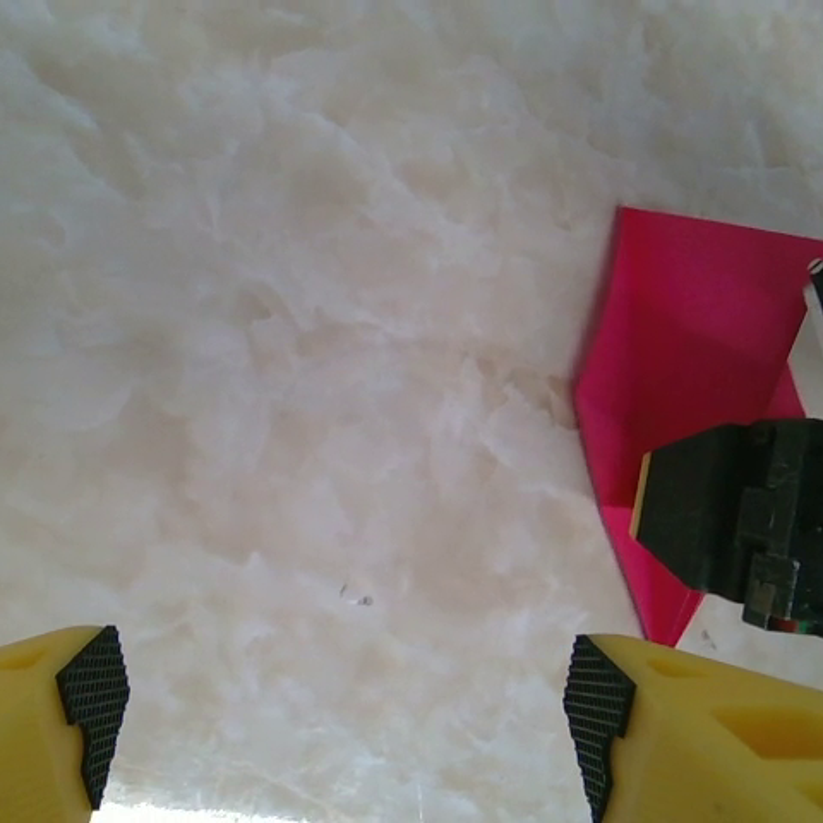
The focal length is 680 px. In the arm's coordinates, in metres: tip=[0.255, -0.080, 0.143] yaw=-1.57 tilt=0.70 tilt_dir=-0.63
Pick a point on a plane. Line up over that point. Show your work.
Plane: pixel (679, 367)
Going straight down, the gripper lands at: (160, 560)
Offset right in the picture: about 0.218 m
Offset up in the picture: about 0.076 m
Picture right, in the arm's axes = (cos(yaw), sin(yaw)) = (cos(-1.57), sin(-1.57)) = (0.001, -1.000)
Picture up, in the arm's axes = (-sin(yaw), cos(yaw)) = (1.000, 0.001)
Move = offset right * picture right + offset up * picture up = 0.218 * (0.001, -1.000) + 0.076 * (1.000, 0.001) = (0.076, -0.218) m
New position = tip + move = (0.255, -0.080) + (0.076, -0.218) = (0.331, -0.298) m
Length of the move = sqrt(0.076^2 + (-0.218)^2) = 0.231 m
Already lined up (within 0.02 m)? 0.231 >= 0.02, so no
